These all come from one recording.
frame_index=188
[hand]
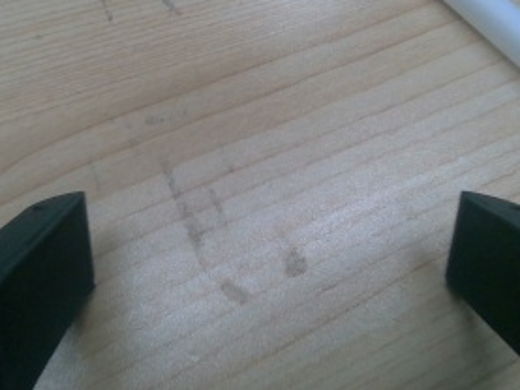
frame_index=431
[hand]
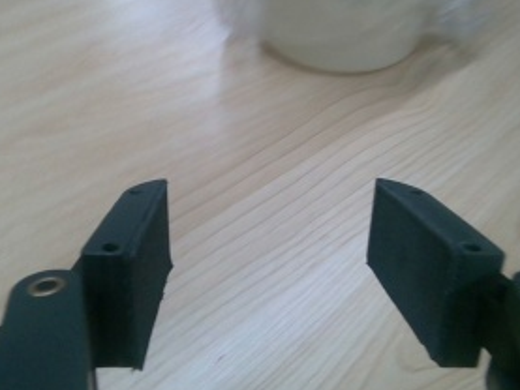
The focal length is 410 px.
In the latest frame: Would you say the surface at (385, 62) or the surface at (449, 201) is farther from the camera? The surface at (385, 62).
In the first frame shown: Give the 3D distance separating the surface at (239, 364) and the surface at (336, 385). Roughly 23 millimeters.
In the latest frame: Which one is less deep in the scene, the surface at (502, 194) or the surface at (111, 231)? The surface at (111, 231).
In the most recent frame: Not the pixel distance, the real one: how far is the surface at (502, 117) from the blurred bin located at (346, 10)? Roughly 125 millimeters.
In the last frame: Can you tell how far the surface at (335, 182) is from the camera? Roughly 241 millimeters.
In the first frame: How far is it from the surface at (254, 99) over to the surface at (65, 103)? Roughly 59 millimeters.
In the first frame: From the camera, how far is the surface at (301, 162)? Roughly 119 millimeters.
